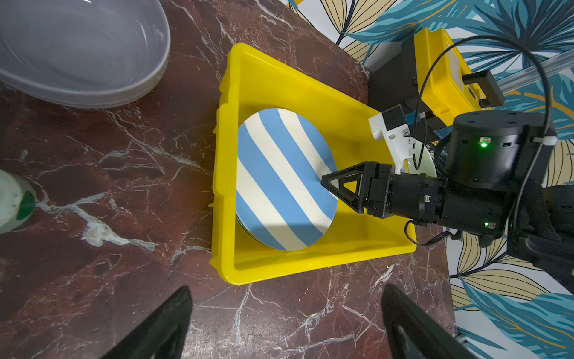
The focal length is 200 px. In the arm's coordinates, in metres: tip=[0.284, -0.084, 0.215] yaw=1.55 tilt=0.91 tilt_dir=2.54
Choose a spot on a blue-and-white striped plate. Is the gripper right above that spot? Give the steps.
Blue-and-white striped plate: pixel (285, 208)
Where the gripper would land: (191, 258)
Gap right in the picture ≈ 0.114 m
Gap up in the picture ≈ 0.060 m
Picture right, in the arm's axes = (cos(yaw), sin(yaw)) = (cos(1.55), sin(1.55)) = (0.021, 1.000)
Picture up, in the arm's axes = (-sin(yaw), cos(yaw)) = (-1.000, 0.021)
Move = gap right × picture right + gap up × picture up = 0.114 × (0.021, 1.000) + 0.060 × (-1.000, 0.021) = (-0.058, 0.115) m
New position = tip + move = (0.284, -0.084) + (-0.058, 0.115) = (0.226, 0.031) m
Distance to move = √((-0.058)² + 0.115²) = 0.129 m
Lined up (within 0.02 m)? 0.129 ≥ 0.02, so no
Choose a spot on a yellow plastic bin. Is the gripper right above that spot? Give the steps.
Yellow plastic bin: pixel (260, 85)
Where the gripper would land: (191, 258)
Gap right in the picture ≈ 0.052 m
Gap up in the picture ≈ 0.215 m
Picture right, in the arm's axes = (cos(yaw), sin(yaw)) = (cos(1.55), sin(1.55)) = (0.021, 1.000)
Picture up, in the arm's axes = (-sin(yaw), cos(yaw)) = (-1.000, 0.021)
Move = gap right × picture right + gap up × picture up = 0.052 × (0.021, 1.000) + 0.215 × (-1.000, 0.021) = (-0.214, 0.057) m
New position = tip + move = (0.284, -0.084) + (-0.214, 0.057) = (0.070, -0.027) m
Distance to move = √((-0.214)² + 0.057²) = 0.221 m
Lined up (within 0.02 m)? 0.221 ≥ 0.02, so no
